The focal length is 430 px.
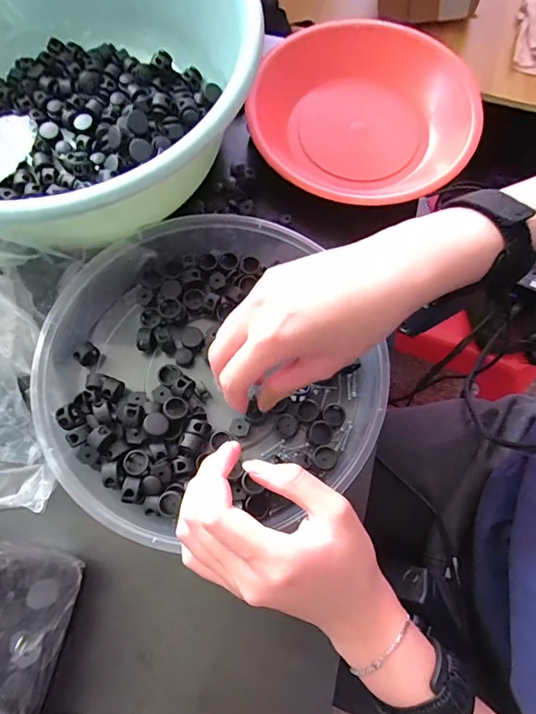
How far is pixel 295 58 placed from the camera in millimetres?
422

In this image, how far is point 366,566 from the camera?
0.232 meters

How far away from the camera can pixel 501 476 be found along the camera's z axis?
0.358 meters

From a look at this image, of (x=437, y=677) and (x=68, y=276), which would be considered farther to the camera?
(x=68, y=276)

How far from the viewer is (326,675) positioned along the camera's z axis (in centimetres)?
25.6

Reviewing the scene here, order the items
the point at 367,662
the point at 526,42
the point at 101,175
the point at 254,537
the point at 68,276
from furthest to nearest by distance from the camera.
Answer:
the point at 526,42, the point at 101,175, the point at 68,276, the point at 367,662, the point at 254,537

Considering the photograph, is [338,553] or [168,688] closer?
[338,553]

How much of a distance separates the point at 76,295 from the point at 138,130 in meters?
0.159

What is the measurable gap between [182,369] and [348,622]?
207 mm

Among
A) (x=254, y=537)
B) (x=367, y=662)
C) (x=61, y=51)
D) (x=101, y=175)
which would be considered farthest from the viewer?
(x=61, y=51)

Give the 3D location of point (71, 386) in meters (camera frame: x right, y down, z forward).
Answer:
(-0.144, 0.025, 0.319)

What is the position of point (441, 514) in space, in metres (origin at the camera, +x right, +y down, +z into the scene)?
(0.173, 0.159, 0.410)

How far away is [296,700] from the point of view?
0.248 meters

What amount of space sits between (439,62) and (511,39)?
587mm

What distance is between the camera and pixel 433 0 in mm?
748

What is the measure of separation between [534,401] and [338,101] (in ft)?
1.250

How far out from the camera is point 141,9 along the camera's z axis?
0.433 metres

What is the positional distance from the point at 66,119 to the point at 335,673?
0.485m

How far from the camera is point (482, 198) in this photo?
0.257 m

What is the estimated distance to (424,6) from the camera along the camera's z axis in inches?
30.08

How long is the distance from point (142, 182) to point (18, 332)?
0.473ft

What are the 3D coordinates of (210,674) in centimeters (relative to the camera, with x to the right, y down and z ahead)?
(-3.7, 20.3, 25.1)

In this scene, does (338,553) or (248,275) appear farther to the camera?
(248,275)
